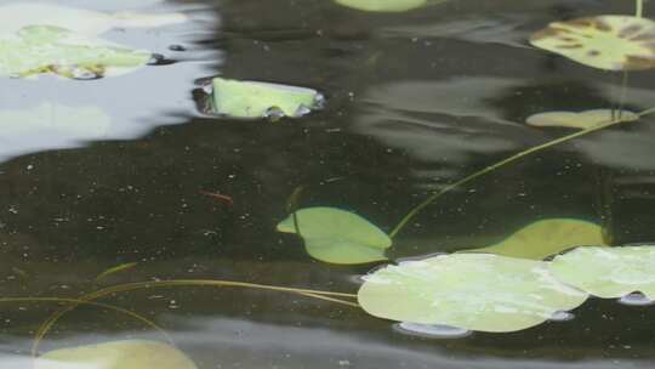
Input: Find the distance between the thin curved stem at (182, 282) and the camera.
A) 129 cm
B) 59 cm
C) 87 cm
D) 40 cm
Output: C
